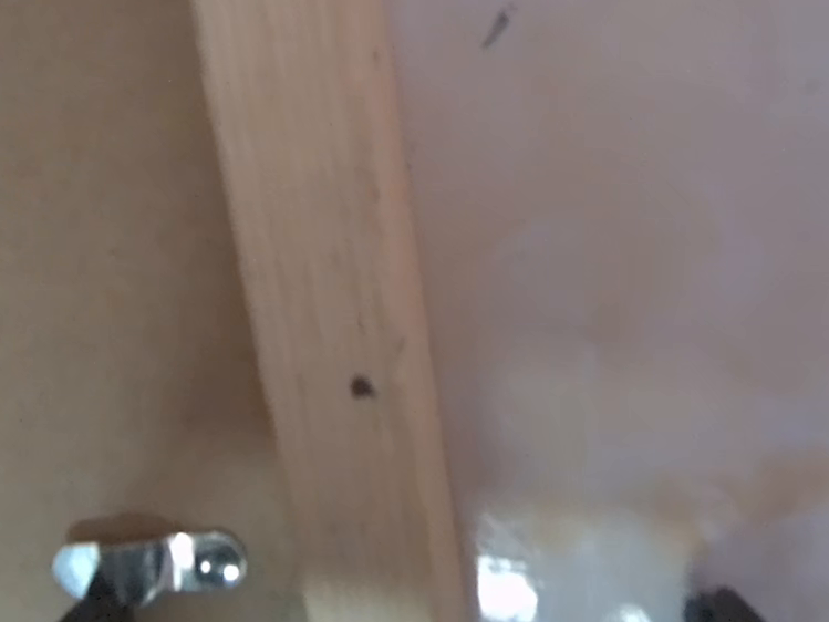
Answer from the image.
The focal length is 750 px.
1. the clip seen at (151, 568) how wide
1.3 cm.
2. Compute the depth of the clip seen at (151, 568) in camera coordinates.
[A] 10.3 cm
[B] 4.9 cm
A
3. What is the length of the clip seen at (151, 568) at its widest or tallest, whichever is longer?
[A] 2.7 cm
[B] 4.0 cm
A
